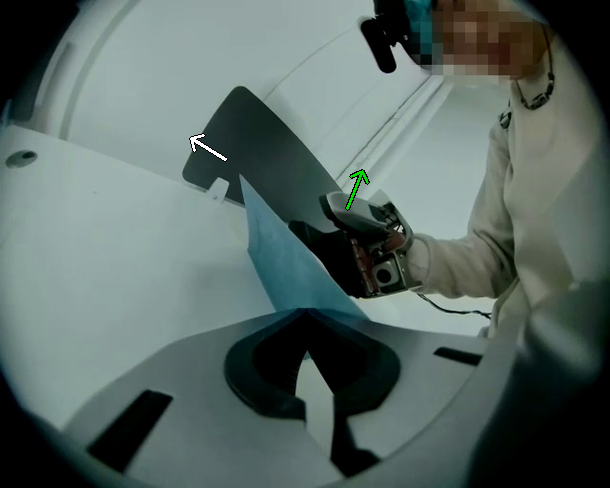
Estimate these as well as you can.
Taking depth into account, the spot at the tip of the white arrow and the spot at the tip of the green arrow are 0.68 m apart.
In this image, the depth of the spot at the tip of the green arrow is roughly 0.64 m.
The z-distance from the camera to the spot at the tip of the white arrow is 0.24 m.
